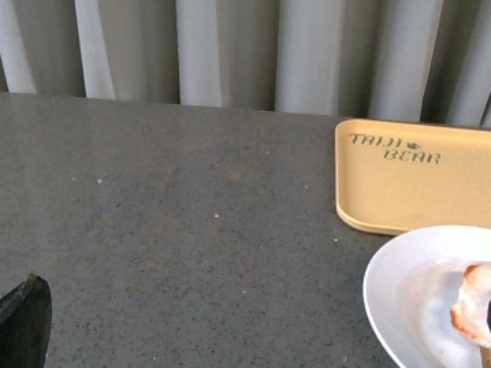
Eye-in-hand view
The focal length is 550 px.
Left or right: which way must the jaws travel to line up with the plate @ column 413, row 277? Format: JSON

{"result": "right"}

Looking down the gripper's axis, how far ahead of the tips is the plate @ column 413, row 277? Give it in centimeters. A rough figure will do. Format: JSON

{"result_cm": 26}

